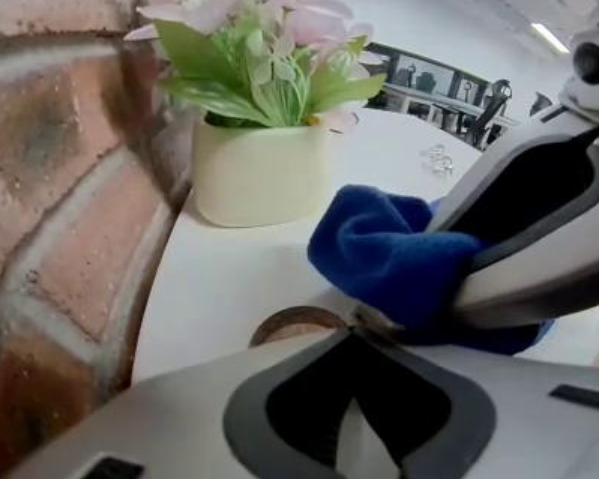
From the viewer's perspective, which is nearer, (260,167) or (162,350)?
(162,350)

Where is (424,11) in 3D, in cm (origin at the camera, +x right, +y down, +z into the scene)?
(173.5, -353.5, 209.1)

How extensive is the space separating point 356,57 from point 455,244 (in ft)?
0.581

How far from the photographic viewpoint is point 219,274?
153 mm

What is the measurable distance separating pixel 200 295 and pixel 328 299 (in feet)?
0.261

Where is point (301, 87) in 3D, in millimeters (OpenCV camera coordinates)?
(-3, -114, 151)

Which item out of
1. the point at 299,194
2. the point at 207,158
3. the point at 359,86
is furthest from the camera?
the point at 299,194

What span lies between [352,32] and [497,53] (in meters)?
4.918

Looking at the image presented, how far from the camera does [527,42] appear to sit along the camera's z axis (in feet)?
5.943

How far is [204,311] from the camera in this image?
0.133m

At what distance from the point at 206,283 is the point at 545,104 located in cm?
252.8

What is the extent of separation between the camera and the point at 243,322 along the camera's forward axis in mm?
130

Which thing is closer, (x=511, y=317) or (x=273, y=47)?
(x=511, y=317)

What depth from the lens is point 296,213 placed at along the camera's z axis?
7.63 inches

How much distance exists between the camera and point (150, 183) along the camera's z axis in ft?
0.504

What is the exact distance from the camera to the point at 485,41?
6.888ft

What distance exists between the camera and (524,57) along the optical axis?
6.593 ft

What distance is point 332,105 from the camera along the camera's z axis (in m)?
0.164

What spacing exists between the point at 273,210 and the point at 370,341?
0.124 m

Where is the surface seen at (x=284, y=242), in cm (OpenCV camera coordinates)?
(-1.2, 0.2, 17.7)

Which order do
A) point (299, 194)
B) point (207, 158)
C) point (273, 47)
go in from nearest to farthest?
1. point (273, 47)
2. point (207, 158)
3. point (299, 194)

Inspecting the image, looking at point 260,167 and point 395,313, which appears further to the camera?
point 260,167

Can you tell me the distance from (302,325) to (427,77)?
4.267m
